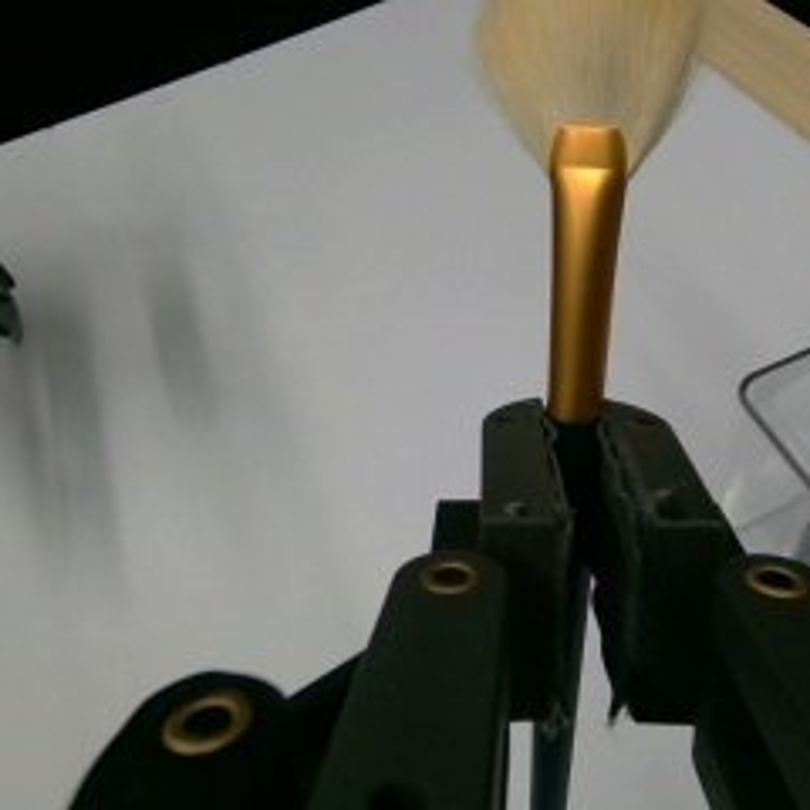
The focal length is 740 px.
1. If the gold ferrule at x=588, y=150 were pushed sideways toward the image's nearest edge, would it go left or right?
right
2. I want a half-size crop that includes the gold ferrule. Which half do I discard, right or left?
left
